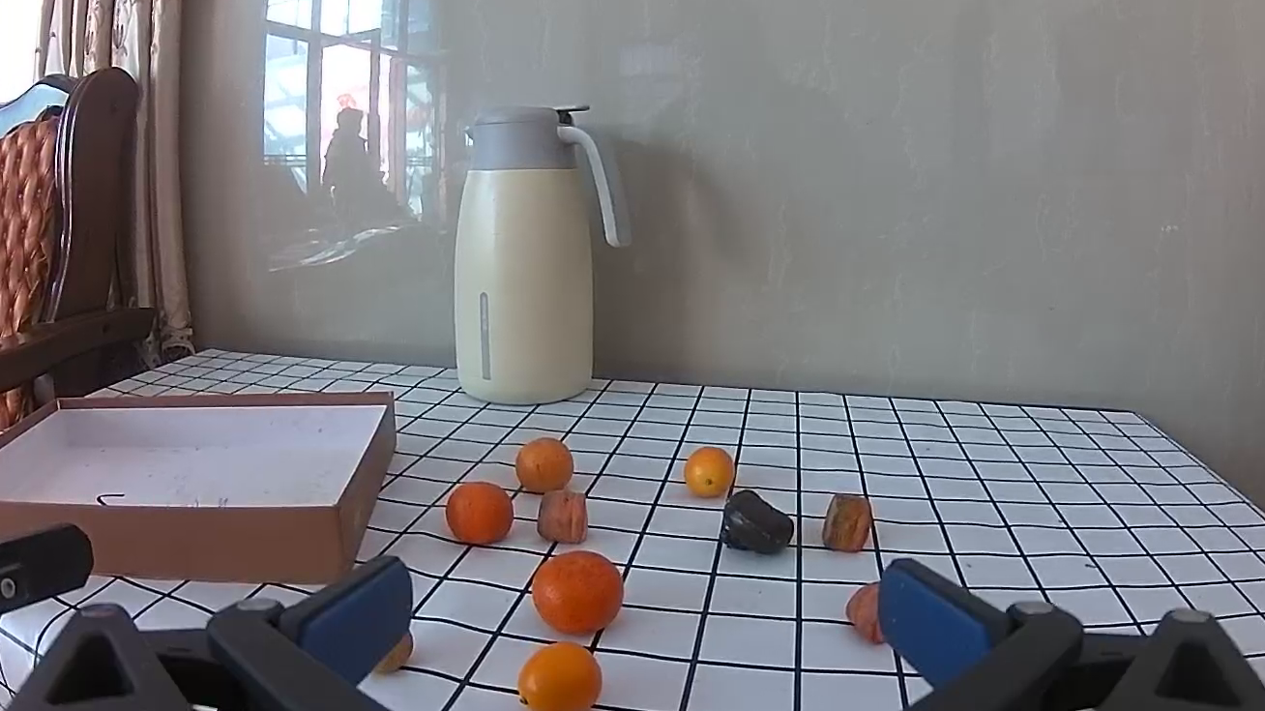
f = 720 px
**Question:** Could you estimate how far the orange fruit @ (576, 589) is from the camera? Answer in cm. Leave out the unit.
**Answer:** 32.1

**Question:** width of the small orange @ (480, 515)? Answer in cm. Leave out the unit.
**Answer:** 4.0

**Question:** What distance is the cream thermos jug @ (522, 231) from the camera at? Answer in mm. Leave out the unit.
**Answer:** 627

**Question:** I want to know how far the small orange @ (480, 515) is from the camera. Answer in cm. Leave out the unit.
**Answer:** 40.4

